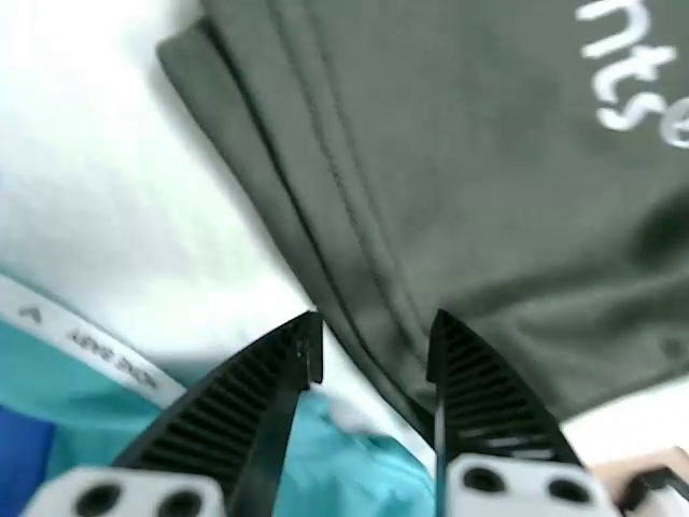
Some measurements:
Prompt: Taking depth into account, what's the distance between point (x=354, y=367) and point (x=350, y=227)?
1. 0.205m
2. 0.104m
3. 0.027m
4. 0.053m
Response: 4

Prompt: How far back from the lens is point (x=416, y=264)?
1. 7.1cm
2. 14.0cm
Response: 2

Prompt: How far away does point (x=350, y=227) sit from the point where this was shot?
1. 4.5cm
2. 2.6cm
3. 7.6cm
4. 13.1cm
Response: 4

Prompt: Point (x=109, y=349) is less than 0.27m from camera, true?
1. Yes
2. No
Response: 1

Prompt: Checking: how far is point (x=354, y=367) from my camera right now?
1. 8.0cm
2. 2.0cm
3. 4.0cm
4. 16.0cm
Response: 4

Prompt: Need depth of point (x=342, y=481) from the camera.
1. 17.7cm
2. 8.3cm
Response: 1

